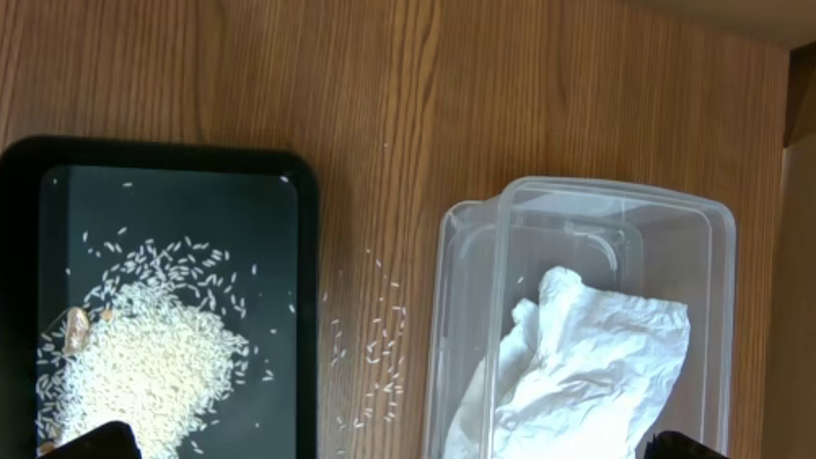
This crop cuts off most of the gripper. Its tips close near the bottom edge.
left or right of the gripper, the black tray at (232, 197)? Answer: Pretty sure it's left.
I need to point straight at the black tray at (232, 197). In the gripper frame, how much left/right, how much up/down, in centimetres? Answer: Shift 11.5 centimetres to the left and 4.8 centimetres down.
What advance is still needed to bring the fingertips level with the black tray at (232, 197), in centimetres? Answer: Close to 28.7 centimetres.
